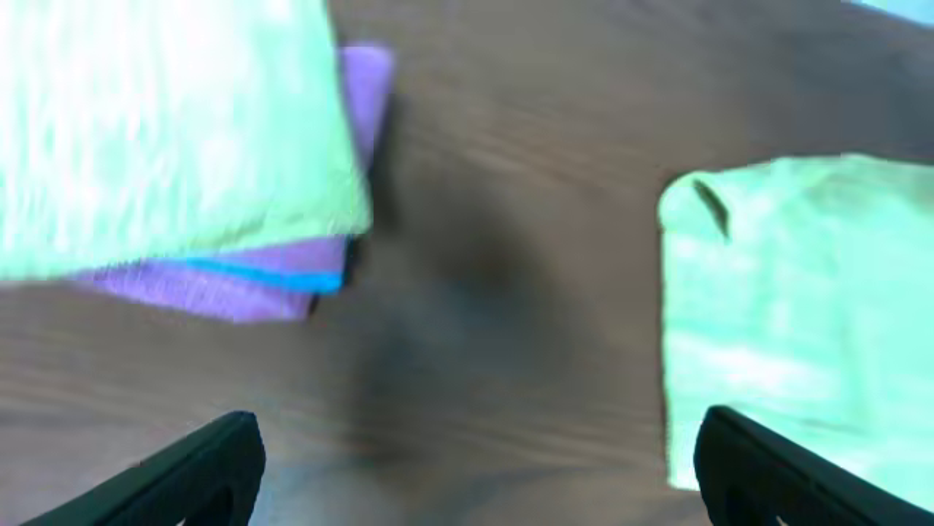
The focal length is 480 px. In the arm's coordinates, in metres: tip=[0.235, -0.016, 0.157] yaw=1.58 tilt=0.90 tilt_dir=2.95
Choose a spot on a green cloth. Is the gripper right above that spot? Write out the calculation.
Green cloth: pixel (799, 234)
Where the gripper would land: (384, 457)
Error right in the image ≈ 0.311 m
Error up in the image ≈ 0.169 m
Image right, in the arm's axes = (cos(yaw), sin(yaw)) = (cos(1.58), sin(1.58)) = (-0.009, 1.000)
Image up, in the arm's axes = (-sin(yaw), cos(yaw)) = (-1.000, -0.009)
Move = error right × image right + error up × image up = 0.311 × (-0.009, 1.000) + 0.169 × (-1.000, -0.009) = (-0.172, 0.309) m
Target = tip + move = (0.235, -0.016) + (-0.172, 0.309) = (0.063, 0.293) m
Distance to move = √((-0.172)² + 0.309²) = 0.354 m
Lined up (within 0.02 m)? 0.354 ≥ 0.02, so no
